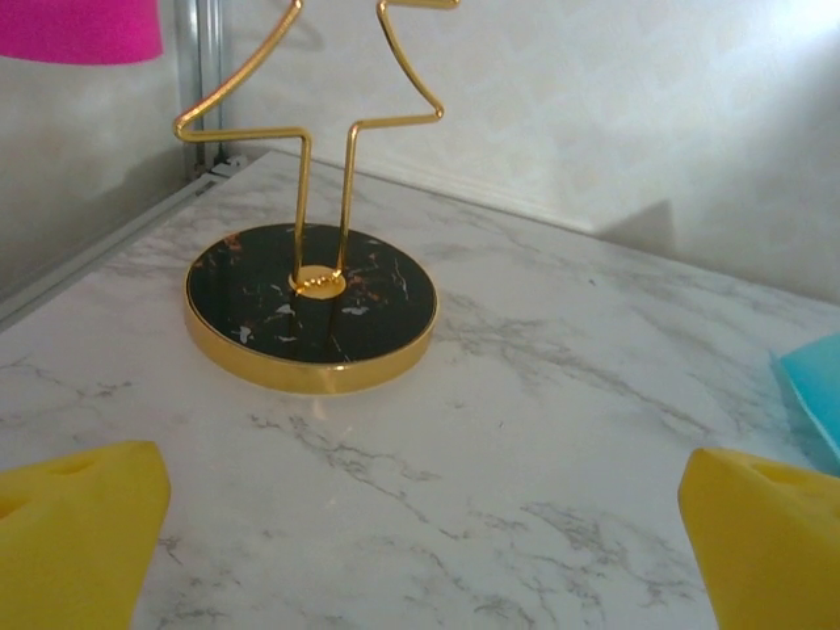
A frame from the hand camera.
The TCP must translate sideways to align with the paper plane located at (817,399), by twenty-five centimetres right.
